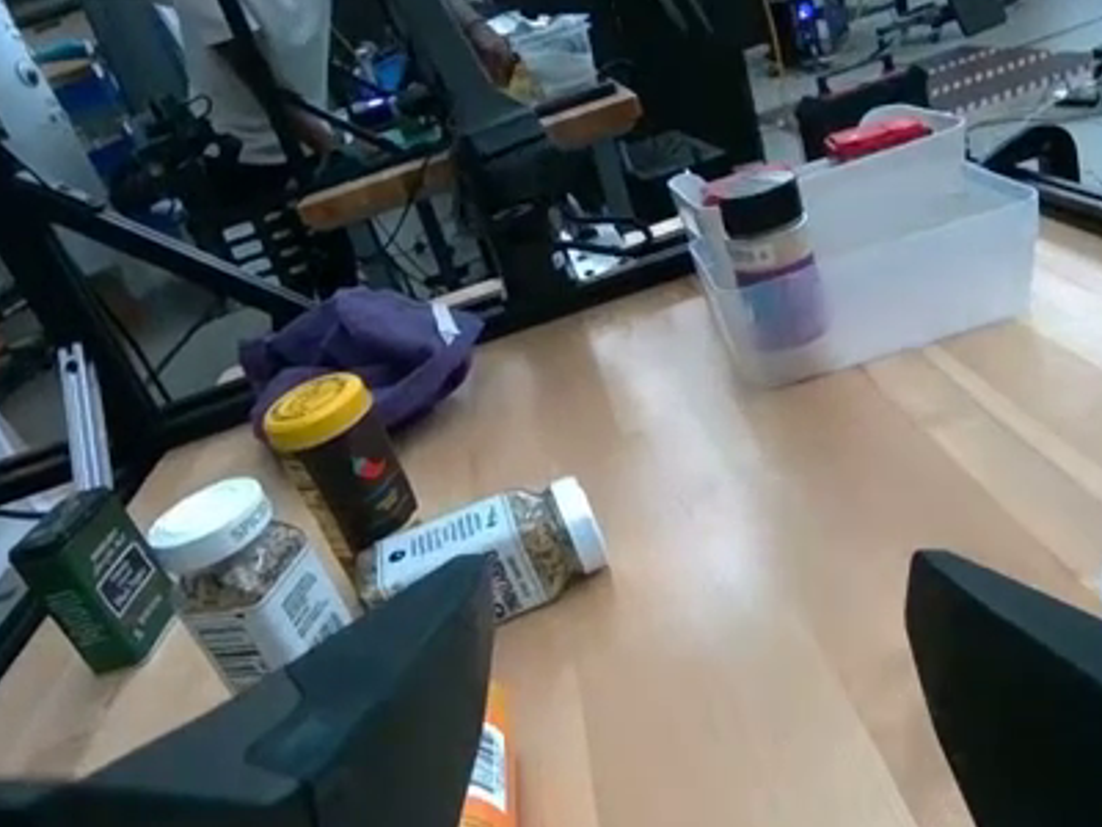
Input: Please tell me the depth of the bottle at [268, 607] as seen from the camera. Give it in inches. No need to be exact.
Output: Roughly 14 inches.
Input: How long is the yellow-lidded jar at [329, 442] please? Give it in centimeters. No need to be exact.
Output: around 8 centimeters
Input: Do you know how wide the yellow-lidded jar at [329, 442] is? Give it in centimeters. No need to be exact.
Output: Somewhere near 5 centimeters.
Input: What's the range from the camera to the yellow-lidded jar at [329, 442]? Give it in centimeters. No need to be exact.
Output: About 40 centimeters from the camera.
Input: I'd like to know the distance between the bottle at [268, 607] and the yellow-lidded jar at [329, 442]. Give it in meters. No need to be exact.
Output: About 0.09 meters.
